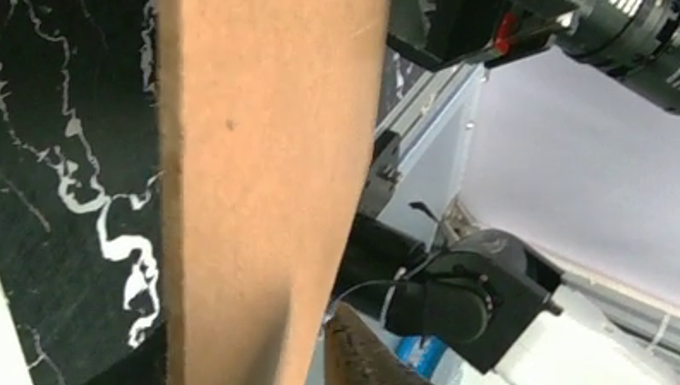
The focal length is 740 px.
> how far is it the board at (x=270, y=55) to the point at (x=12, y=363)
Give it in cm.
21.2 centimeters
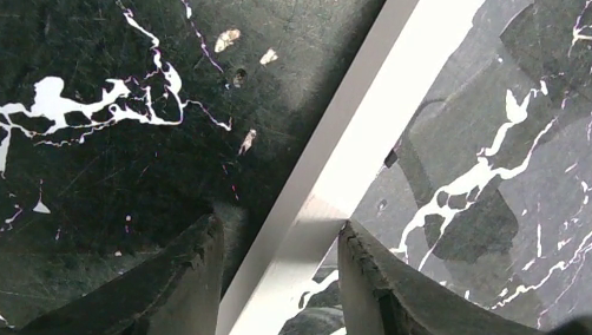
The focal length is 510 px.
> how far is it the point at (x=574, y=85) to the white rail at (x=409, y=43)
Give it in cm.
6.7 centimeters
